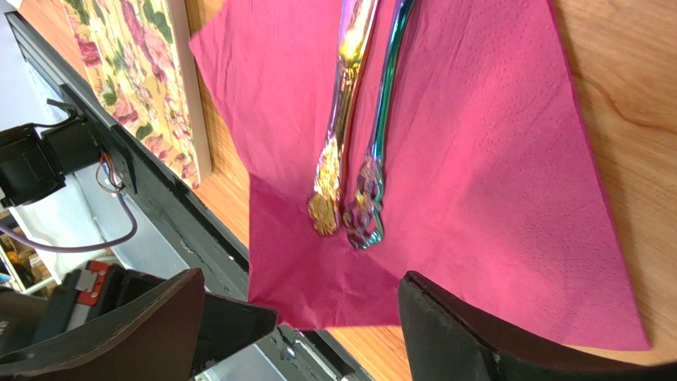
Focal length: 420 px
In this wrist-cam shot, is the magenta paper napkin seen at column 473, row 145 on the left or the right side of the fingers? Right
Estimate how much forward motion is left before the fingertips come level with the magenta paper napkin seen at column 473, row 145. 0.042m
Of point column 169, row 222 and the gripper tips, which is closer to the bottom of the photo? The gripper tips
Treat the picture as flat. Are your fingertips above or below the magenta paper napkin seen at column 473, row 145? Below
